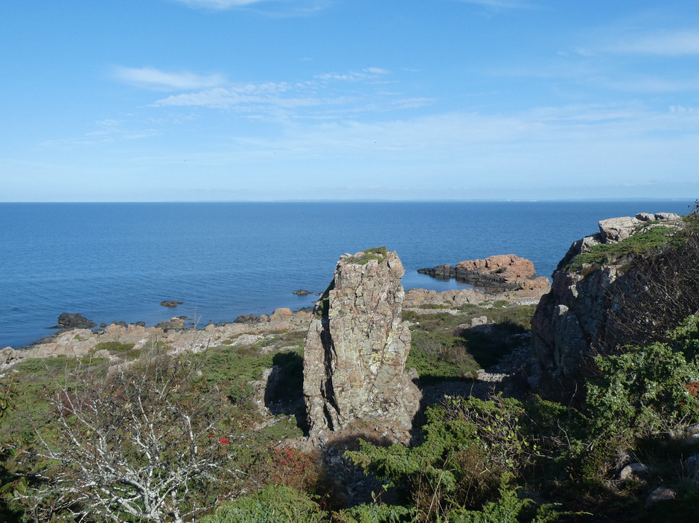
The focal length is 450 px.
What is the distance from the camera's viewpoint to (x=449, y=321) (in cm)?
4015

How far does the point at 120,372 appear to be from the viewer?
24.0m

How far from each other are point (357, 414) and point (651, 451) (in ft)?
39.0

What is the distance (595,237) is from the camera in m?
24.9

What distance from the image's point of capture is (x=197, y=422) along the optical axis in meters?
14.1

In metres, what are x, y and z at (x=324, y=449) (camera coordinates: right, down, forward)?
(-1.00, 7.40, 17.67)

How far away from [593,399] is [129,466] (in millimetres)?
9236

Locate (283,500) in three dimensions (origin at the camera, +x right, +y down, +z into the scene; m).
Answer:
(-1.42, 5.17, 9.73)

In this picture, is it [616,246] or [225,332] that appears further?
[225,332]

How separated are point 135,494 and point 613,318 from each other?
1511 centimetres

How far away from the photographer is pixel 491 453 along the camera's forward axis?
10.0m

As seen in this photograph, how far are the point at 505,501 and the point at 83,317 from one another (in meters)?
57.8

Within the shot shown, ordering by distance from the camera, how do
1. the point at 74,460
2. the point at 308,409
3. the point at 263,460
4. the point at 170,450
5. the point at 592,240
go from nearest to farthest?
the point at 74,460 → the point at 170,450 → the point at 263,460 → the point at 308,409 → the point at 592,240

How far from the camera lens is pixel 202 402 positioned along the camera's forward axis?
14691 mm

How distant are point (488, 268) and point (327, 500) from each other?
72.3 m

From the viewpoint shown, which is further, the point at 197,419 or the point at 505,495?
the point at 197,419

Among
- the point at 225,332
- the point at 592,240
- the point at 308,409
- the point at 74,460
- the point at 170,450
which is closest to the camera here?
the point at 74,460

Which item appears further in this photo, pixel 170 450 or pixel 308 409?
pixel 308 409

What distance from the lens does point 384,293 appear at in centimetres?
1980

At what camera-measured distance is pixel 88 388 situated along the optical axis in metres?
15.6

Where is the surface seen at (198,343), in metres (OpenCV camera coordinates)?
(-12.28, 6.68, 36.29)

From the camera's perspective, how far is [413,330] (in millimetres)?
36268

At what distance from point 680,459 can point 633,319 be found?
24.3 ft
